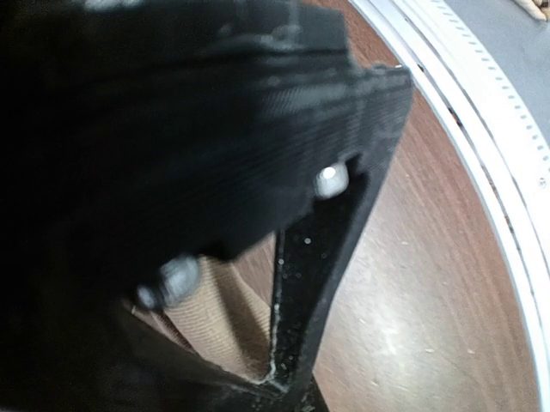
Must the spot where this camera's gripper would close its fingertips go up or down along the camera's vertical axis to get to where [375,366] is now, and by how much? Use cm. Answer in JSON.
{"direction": "down", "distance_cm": 2.4}

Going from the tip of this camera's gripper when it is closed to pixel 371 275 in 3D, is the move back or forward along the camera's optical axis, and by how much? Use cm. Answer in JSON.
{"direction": "forward", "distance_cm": 4.6}

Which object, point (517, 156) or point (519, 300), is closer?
point (519, 300)

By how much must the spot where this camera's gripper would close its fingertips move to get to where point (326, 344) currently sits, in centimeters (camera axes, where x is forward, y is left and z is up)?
(3.7, -2.0, -1.0)

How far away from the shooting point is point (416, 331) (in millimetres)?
134

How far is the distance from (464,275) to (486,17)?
10.50 inches

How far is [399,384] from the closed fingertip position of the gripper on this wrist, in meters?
0.08

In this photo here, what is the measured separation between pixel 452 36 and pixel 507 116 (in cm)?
8.1

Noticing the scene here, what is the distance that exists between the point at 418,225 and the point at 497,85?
153 millimetres

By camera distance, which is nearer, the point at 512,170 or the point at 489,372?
the point at 489,372

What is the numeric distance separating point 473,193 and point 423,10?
0.549 feet

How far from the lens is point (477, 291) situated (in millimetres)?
141

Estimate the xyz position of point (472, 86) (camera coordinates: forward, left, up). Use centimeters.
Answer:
(17.2, -14.4, 9.8)

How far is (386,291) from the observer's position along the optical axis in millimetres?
137

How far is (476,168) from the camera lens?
15.8cm

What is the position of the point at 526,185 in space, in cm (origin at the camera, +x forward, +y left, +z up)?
(15.9, -17.7, 2.1)

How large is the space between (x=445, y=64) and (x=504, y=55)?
0.09m

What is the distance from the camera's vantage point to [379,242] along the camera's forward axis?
0.14 metres

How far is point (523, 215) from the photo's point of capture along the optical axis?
15.4 cm

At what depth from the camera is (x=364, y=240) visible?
0.14m

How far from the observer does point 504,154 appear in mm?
162

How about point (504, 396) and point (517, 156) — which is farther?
point (517, 156)

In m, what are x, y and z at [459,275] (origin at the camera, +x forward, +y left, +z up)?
(0.142, -0.101, -0.034)

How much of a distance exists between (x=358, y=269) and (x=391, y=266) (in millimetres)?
18

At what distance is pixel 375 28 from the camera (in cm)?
17.6
